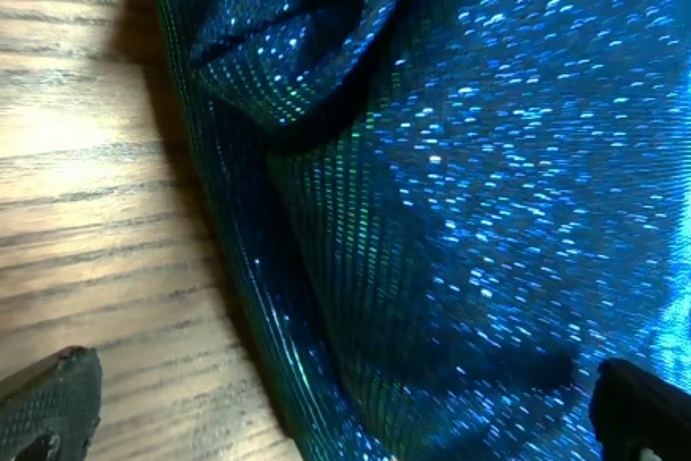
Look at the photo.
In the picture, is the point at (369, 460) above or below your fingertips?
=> below
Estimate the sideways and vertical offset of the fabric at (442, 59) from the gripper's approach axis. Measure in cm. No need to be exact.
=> right: 2 cm, up: 5 cm
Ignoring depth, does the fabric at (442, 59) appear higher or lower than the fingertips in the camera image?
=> higher
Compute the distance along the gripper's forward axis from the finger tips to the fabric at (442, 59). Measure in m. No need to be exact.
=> 0.02 m
